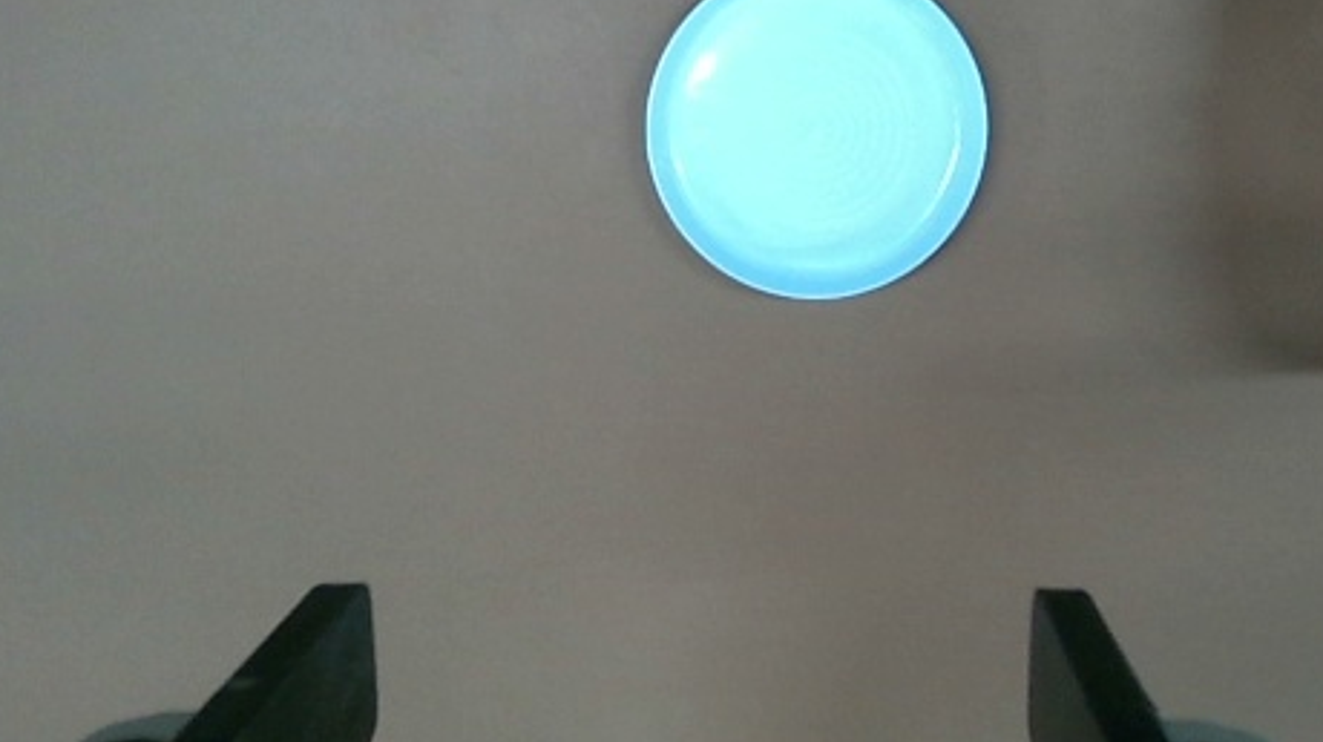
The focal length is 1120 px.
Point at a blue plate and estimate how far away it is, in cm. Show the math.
Position in the image: (815, 104)
Opposite edges: (648, 127), (985, 127)
Apparent size = 985 - 648 = 337 px
Physical size ≈ 18.4 cm
Distance = focal length * physical size / apparent size = 1120 * 18.4 / 337 = 61.2 cm
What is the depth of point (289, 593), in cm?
66.6
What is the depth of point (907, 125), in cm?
61.5
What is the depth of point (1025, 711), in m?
0.659
